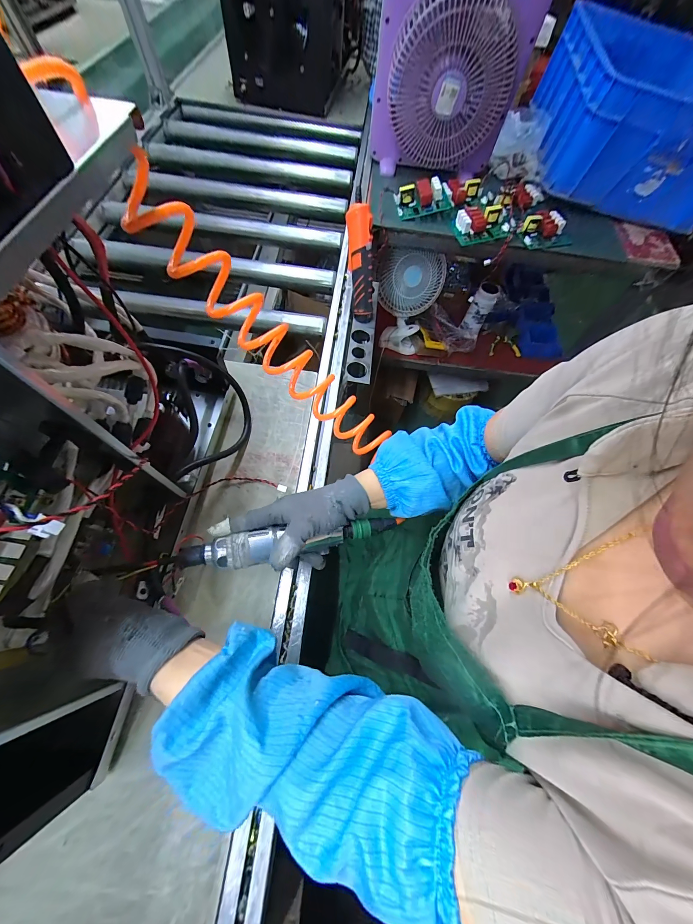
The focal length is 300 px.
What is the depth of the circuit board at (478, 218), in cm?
70.7
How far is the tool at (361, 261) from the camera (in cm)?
59.7
